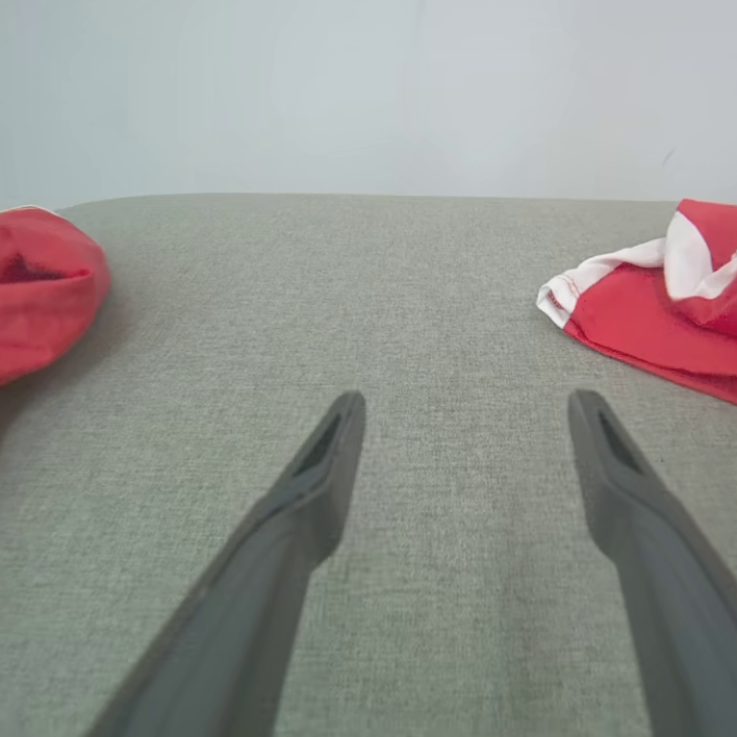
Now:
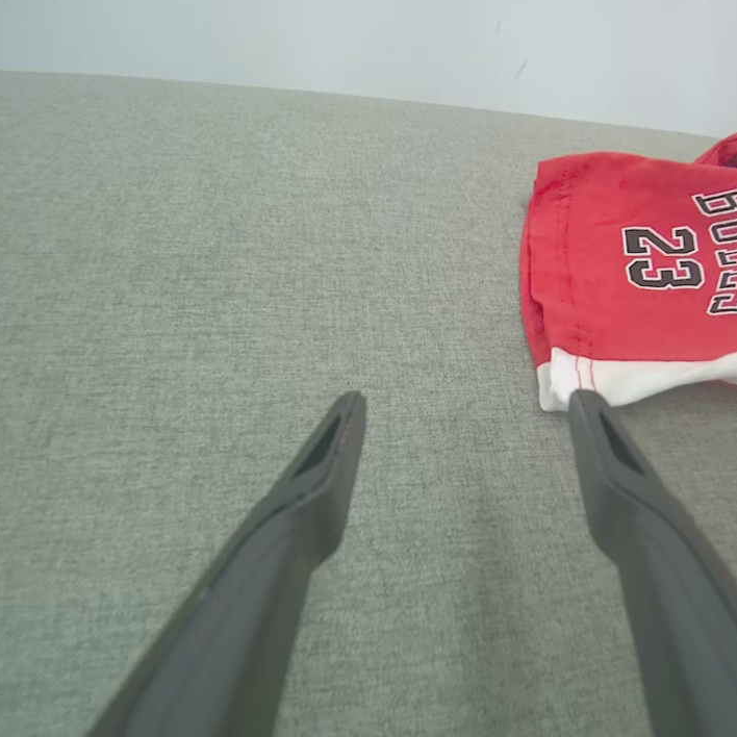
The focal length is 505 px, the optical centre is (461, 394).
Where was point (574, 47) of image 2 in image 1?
[729, 127]
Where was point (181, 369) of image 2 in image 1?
[445, 504]
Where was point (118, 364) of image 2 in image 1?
[391, 499]
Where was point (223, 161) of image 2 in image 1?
[440, 286]
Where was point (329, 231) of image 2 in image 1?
[549, 357]
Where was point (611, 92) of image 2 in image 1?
out of view
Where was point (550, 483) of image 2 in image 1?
out of view
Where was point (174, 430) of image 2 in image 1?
[449, 569]
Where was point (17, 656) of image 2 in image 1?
out of view
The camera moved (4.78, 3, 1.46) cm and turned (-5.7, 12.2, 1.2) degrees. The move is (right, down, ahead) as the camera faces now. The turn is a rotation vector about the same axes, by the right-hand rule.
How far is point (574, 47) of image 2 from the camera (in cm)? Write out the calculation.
Match in image 1: (729, 127)
Lens distortion: too large to triangulate
Estimated depth ≈ 55.5 cm
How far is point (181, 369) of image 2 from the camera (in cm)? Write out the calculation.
Match in image 1: (445, 504)
Lens distortion: small
With the camera's turn undone = (445, 504) rotated by (5.7, -12.2, -1.2) degrees = (338, 456)
Disparity in x = 338 − 181 = 157 px
Pixels from centre = 338 − 461 = -123 px
Depth = (focal length × move right − pixels from centre × move ahead) / disparity = (505 × 4.78 − (-123) × 1.46) / 157 = (2413.9 − (-179.58)) / 157 = 2593.48 / 157 = 16.5 cm
